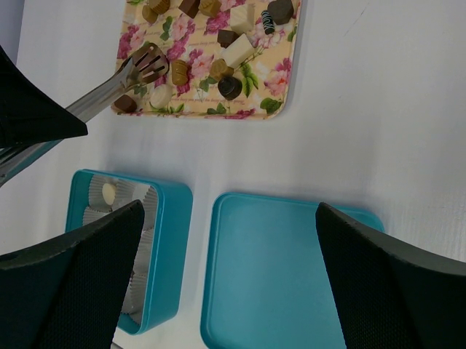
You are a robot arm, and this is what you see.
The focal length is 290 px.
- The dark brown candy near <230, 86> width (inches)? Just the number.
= 1.1
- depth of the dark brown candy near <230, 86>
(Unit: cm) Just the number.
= 33.2
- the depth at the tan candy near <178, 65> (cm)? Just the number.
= 37.5
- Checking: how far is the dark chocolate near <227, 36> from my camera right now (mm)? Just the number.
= 334
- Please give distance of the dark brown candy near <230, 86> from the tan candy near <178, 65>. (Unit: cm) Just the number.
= 9.1
